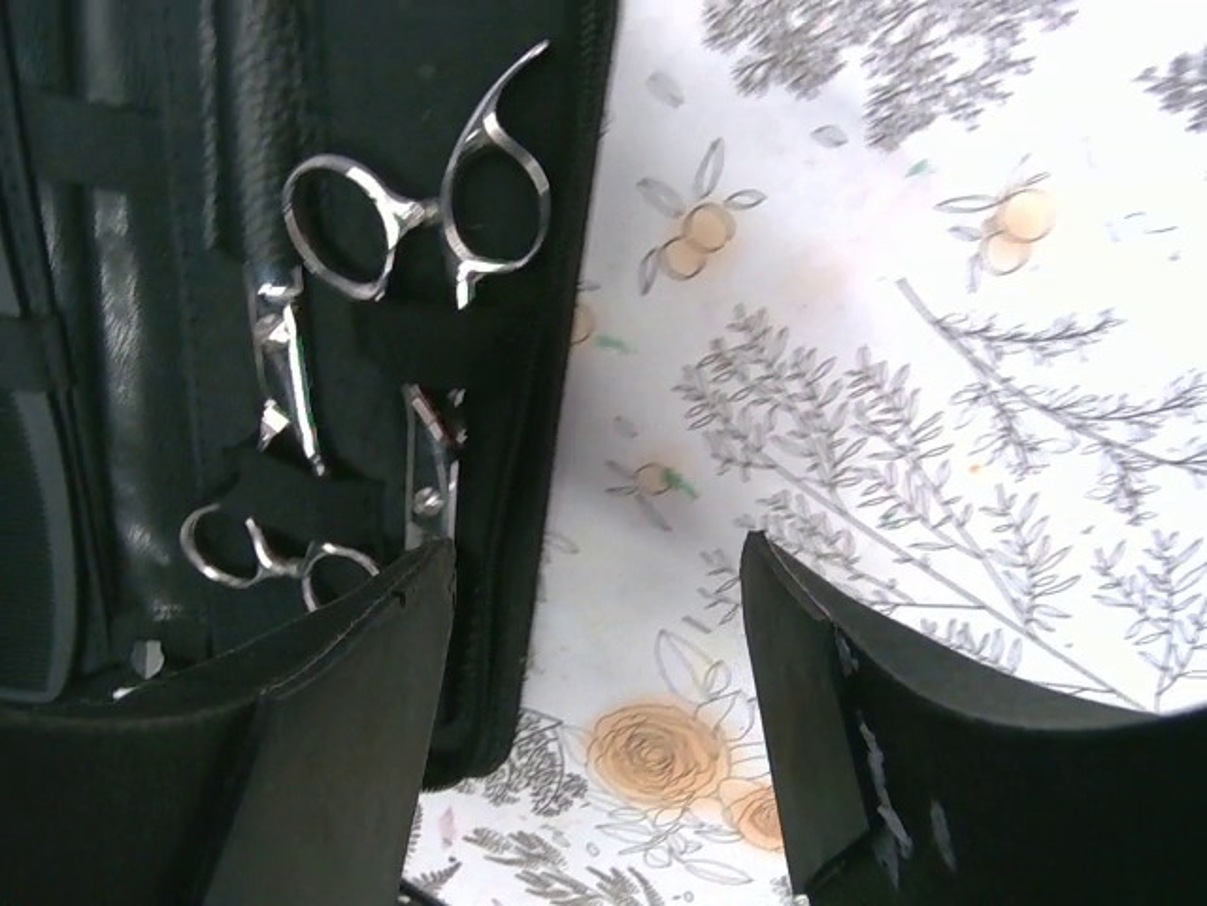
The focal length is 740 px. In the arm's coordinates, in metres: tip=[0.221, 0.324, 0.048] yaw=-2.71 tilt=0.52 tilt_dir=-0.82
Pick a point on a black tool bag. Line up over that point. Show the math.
Black tool bag: at (161, 117)
Going straight down, the gripper lands at: (623, 489)
Error right in the image ~ -0.095 m
Error up in the image ~ 0.082 m
Image right, in the arm's axes = (cos(yaw), sin(yaw)) = (cos(-2.71), sin(-2.71)) = (-0.908, -0.418)
Image up, in the arm's axes = (-sin(yaw), cos(yaw)) = (0.418, -0.908)
Move = error right * image right + error up * image up = -0.095 * (-0.908, -0.418) + 0.082 * (0.418, -0.908) = (0.121, -0.035) m
Goal = tip + move = (0.221, 0.324) + (0.121, -0.035) = (0.342, 0.289) m
Distance to move = sqrt(0.121**2 + (-0.035)**2) = 0.126 m
Already lined up (within 0.02 m)? 0.126 >= 0.02, so no
